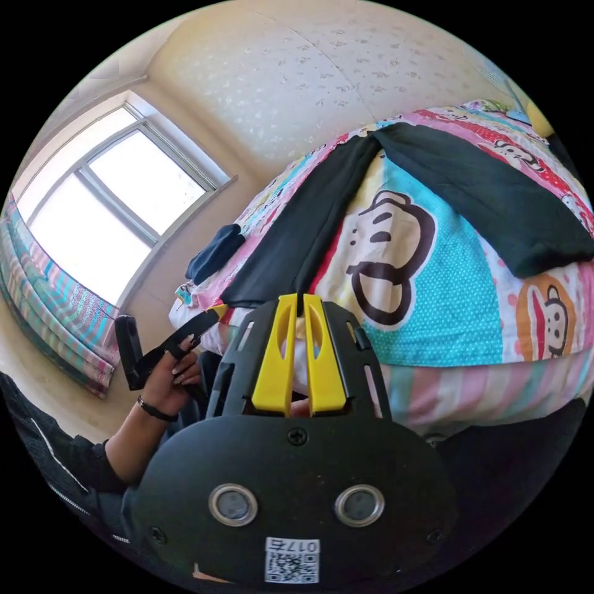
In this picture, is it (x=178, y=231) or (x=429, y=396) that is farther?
(x=178, y=231)

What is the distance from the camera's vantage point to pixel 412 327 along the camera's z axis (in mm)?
110

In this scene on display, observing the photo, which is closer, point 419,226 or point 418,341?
point 418,341

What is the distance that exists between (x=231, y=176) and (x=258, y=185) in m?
0.349

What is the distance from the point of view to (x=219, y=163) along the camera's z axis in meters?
1.356

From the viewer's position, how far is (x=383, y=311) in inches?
4.98

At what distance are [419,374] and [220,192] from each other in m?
1.921

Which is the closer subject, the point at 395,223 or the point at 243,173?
the point at 395,223

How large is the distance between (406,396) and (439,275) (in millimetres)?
96

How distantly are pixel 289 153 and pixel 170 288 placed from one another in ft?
5.492

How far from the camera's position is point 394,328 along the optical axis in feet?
0.389

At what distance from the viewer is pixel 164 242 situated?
1067 millimetres

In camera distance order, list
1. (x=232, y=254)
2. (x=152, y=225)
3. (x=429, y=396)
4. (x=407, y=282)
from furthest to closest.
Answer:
(x=152, y=225), (x=232, y=254), (x=407, y=282), (x=429, y=396)

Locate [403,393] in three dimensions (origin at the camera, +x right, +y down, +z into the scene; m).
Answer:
(0.075, 0.064, 0.099)

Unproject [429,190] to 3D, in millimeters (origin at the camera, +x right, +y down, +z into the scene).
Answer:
(181, -152, 165)

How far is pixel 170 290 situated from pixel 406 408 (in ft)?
4.924

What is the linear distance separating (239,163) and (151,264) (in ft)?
4.718

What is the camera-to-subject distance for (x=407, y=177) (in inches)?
8.31

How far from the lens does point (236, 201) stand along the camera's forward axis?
154.3 cm

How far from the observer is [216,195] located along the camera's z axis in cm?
138.5

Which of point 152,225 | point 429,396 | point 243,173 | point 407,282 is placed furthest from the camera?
point 243,173

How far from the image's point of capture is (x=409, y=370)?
100mm

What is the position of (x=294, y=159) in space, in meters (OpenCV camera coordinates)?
(-0.028, -1.446, 1.415)
